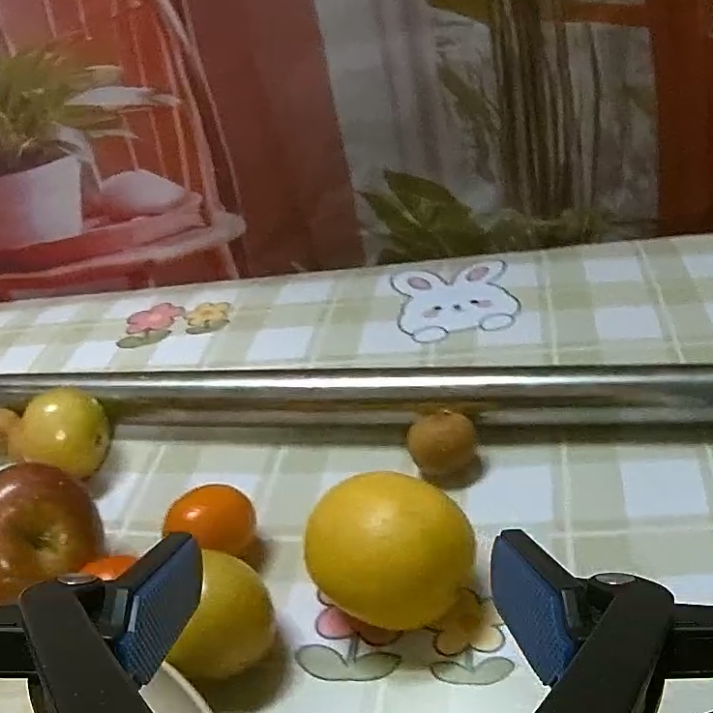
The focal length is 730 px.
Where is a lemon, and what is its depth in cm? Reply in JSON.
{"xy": [230, 630], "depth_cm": 23.4}
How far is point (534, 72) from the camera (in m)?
0.578
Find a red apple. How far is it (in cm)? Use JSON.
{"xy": [31, 525], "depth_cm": 26.7}
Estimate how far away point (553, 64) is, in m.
0.570
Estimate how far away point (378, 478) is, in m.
0.254
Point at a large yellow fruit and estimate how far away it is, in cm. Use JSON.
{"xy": [386, 543], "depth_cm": 23.6}
